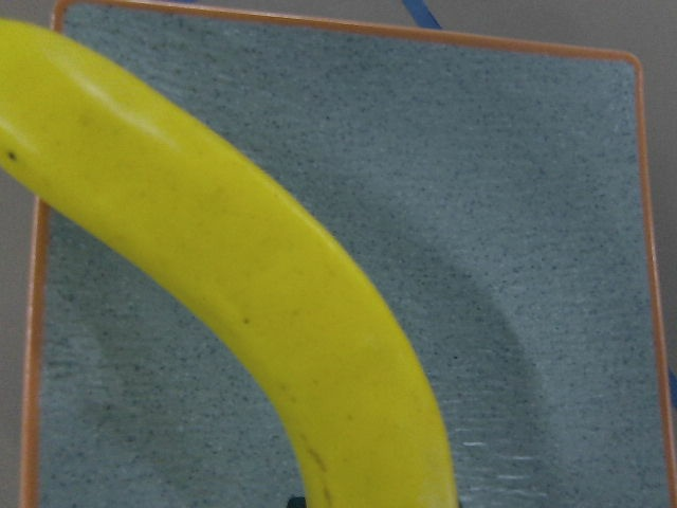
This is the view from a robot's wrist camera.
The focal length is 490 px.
I'd like the distance from the camera to point (x=218, y=352). Use centimetres.
15.3cm
Camera distance of point (x=640, y=155) (centimetres)?
18.3cm
Checking: how far is point (x=491, y=142) from my camera right now (centimetres)?
17.9cm
How far do you reckon point (x=218, y=352) is from point (x=162, y=320) (centimetres)?
2.0cm
Find the depth of point (x=162, y=320). Use centimetres.
15.0cm
What distance is point (x=289, y=308) from the camera at (centimetres)?
10.2cm
